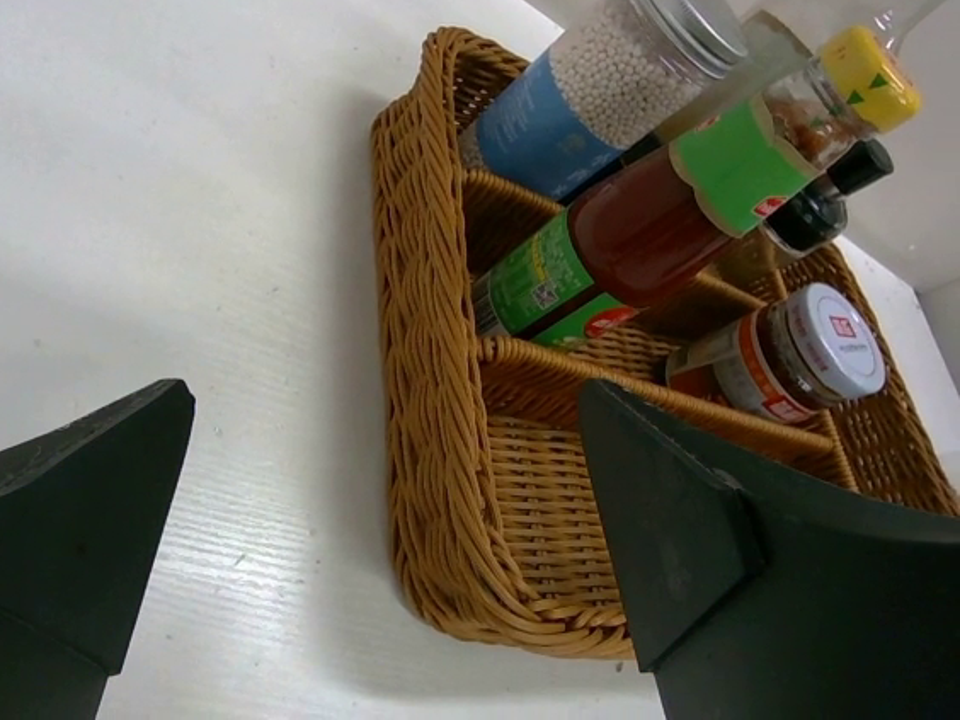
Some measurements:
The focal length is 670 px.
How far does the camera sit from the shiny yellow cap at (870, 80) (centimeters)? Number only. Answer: 19
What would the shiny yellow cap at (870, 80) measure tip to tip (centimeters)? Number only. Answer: 3
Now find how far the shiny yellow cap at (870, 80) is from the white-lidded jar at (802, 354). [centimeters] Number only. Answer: 17
